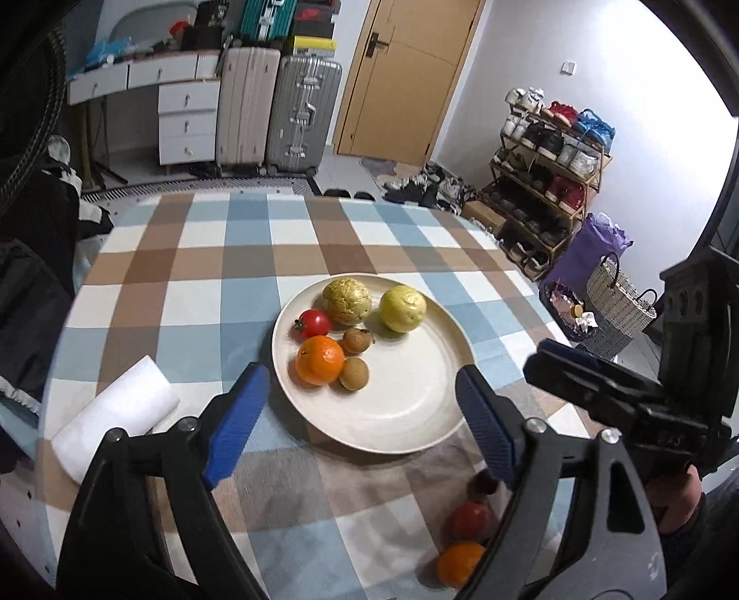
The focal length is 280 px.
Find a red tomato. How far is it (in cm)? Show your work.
Pixel: (314, 321)
Opposite edges: (302, 336), (325, 313)
Apparent size = √((325 - 302)² + (336 - 313)²) = 33 px
True size ≈ 3.3 cm
Distance = focal length · true size / apparent size = 280 · 3.3 / 33 = 28.0 cm
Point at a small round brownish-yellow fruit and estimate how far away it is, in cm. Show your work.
Pixel: (355, 374)
Opposite edges: (349, 390), (360, 359)
Apparent size = √((360 - 349)² + (390 - 359)²) = 33 px
True size ≈ 3.2 cm
Distance = focal length · true size / apparent size = 280 · 3.2 / 33 = 27.2 cm
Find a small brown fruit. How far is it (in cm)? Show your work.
Pixel: (355, 340)
Opposite edges: (342, 339), (371, 343)
Apparent size = √((371 - 342)² + (343 - 339)²) = 29 px
True size ≈ 3.0 cm
Distance = focal length · true size / apparent size = 280 · 3.0 / 29 = 29.0 cm
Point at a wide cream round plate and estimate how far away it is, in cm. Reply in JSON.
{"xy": [406, 409], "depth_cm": 26.9}
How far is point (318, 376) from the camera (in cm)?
24.2
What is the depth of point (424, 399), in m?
0.280
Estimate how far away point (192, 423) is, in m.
0.066
